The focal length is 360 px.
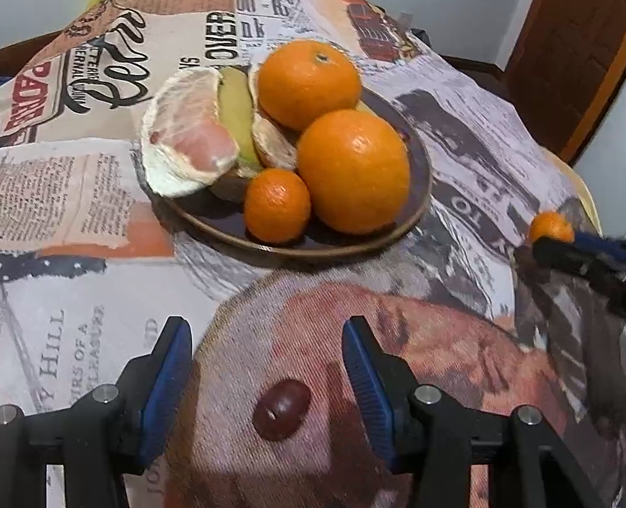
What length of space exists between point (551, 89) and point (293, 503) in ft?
7.640

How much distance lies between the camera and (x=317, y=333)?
165mm

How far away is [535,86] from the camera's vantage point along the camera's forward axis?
1729mm

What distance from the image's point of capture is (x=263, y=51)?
0.390 metres

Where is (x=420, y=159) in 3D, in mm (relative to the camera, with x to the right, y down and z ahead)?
(78, -67, 244)

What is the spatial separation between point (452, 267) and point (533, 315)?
64 millimetres

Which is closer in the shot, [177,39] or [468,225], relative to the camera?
[468,225]

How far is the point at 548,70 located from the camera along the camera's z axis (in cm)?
159.2

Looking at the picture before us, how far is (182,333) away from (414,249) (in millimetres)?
145

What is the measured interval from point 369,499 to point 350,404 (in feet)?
0.144

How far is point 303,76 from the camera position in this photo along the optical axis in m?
0.182

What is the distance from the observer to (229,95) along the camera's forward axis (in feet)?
0.700

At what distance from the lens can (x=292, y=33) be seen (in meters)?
0.433

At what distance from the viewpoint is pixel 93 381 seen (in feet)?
0.411

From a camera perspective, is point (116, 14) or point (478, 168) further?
point (116, 14)

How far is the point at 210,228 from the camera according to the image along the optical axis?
0.177m

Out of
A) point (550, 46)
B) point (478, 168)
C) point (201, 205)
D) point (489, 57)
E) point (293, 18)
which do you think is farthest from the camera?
point (489, 57)

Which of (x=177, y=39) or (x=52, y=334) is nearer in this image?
(x=52, y=334)

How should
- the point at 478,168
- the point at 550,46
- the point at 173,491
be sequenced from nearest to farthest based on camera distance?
the point at 173,491, the point at 478,168, the point at 550,46

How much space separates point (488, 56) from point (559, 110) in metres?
0.624

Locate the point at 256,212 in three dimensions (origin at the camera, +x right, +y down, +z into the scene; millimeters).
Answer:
(-26, -20, 167)

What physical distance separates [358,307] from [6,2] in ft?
5.228

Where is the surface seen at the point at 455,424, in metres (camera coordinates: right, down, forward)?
(0.031, 0.037, 0.067)
